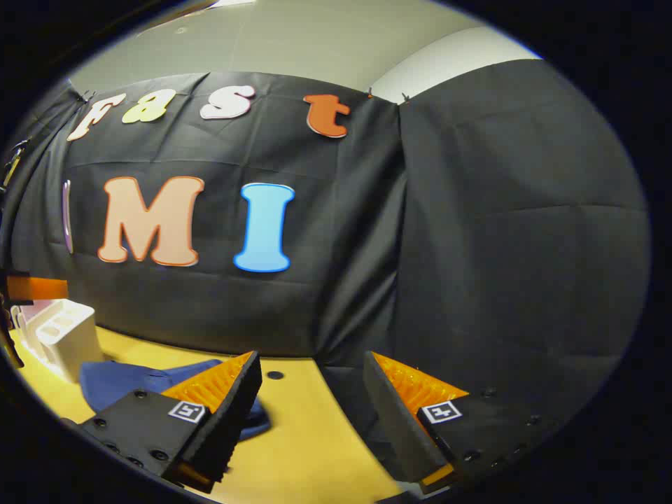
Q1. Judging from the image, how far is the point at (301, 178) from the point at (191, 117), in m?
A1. About 0.52 meters apart.

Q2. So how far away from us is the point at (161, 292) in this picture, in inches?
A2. Around 21 inches.

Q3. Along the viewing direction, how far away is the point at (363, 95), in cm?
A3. 83 centimeters.

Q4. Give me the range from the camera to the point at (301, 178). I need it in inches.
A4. 28 inches or so.

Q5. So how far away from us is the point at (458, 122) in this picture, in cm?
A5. It's 58 centimeters away.

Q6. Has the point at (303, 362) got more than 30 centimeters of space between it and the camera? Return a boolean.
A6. true

